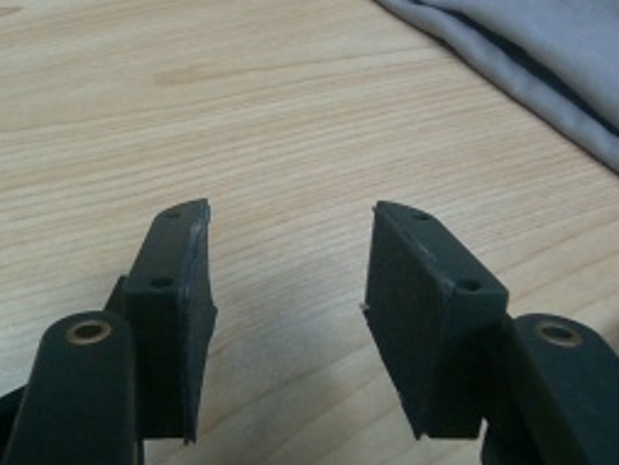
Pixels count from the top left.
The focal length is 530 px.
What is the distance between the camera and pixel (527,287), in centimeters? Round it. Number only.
14
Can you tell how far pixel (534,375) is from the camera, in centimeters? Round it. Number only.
7
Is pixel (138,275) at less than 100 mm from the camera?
Yes
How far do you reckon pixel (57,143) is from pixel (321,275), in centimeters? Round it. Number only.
9
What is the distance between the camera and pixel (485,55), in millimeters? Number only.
193
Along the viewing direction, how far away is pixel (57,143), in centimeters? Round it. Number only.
15
